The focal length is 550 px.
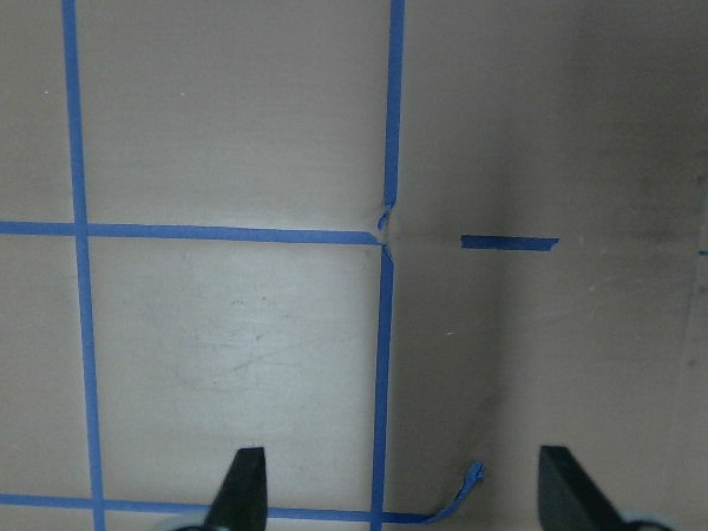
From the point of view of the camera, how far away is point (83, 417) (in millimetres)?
464

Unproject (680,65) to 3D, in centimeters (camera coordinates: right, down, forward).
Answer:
(23.7, -14.5, 38.8)

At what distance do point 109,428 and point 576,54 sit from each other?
47.4cm

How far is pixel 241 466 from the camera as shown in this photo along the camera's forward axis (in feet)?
0.448

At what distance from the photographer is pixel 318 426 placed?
455 mm

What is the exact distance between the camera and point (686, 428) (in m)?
0.440

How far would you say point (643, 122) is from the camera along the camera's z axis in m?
0.397

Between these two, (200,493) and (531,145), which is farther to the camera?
(200,493)

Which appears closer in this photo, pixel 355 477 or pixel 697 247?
pixel 697 247

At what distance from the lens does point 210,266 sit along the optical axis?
0.434 meters

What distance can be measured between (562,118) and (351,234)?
7.05 inches

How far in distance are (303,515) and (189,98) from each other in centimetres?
35.4

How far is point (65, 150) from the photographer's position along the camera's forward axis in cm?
42.3

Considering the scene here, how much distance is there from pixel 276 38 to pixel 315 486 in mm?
361

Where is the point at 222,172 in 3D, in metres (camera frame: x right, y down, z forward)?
(-0.101, -0.071, 0.420)

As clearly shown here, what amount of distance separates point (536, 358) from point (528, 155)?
0.526 ft

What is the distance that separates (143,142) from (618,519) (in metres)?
0.402

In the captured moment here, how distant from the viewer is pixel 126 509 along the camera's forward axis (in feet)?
1.571

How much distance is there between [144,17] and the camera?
40.2 cm

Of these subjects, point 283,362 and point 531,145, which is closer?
point 531,145

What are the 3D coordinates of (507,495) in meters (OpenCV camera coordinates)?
(0.130, 0.194, 0.458)
